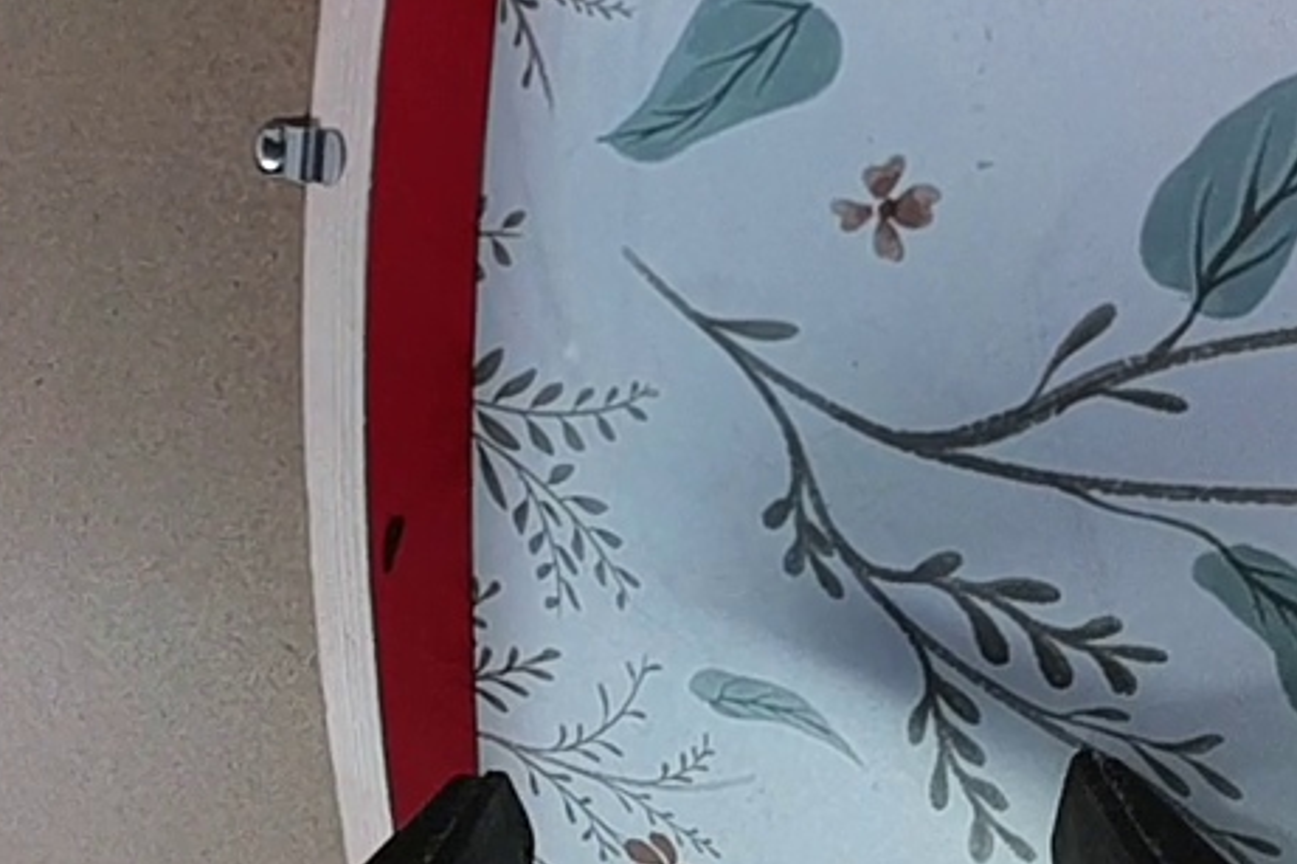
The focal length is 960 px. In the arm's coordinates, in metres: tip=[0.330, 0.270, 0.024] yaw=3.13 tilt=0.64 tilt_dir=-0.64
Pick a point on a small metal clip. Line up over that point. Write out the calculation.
Small metal clip: pixel (302, 159)
Going straight down, the gripper lands at: (862, 750)
Error right in the picture ≈ -0.077 m
Error up in the picture ≈ 0.075 m
Picture right, in the arm's axes = (cos(yaw), sin(yaw)) = (cos(3.13), sin(3.13)) = (-1.000, 0.012)
Picture up, in the arm's axes = (-sin(yaw), cos(yaw)) = (-0.012, -1.000)
Move = error right · picture right + error up · picture up = -0.077 · (-1.000, 0.012) + 0.075 · (-0.012, -1.000) = (0.076, -0.076) m
New position = tip + move = (0.330, 0.270) + (0.076, -0.076) = (0.406, 0.194) m
Length of the move = √(0.076² + (-0.076)²) = 0.107 m
Lined up before the move (within 0.02 m)? 0.107 ≥ 0.02, so no
